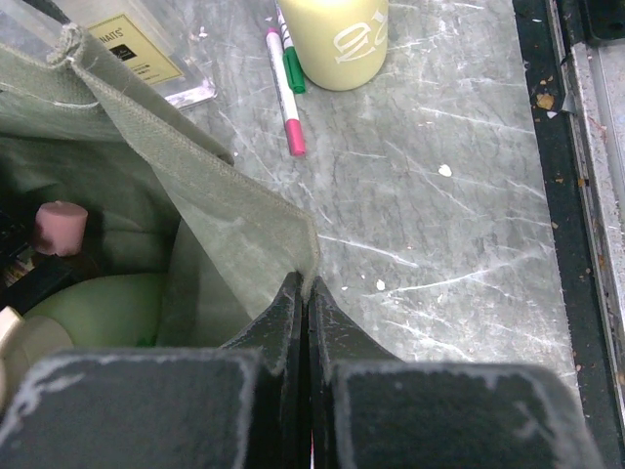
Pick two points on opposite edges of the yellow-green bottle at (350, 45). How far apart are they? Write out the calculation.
Actual size ≈ 7.3 cm
Edge pixels: (294, 45), (387, 45)
Size in the image = 387 - 294 = 93 px
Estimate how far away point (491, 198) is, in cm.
30.1
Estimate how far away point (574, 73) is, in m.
0.30
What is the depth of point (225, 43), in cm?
36.2
